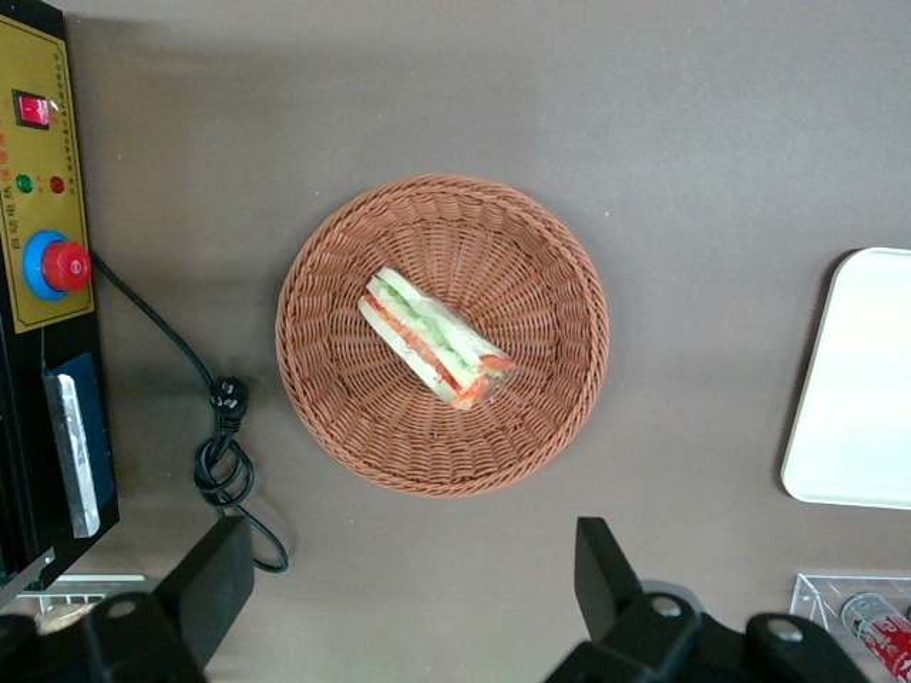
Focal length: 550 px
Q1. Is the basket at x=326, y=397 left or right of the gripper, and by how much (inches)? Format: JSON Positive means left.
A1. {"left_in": 4}

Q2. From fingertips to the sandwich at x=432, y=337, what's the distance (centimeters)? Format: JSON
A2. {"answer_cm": 28}

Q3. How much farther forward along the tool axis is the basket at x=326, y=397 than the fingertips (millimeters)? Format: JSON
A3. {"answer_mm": 356}

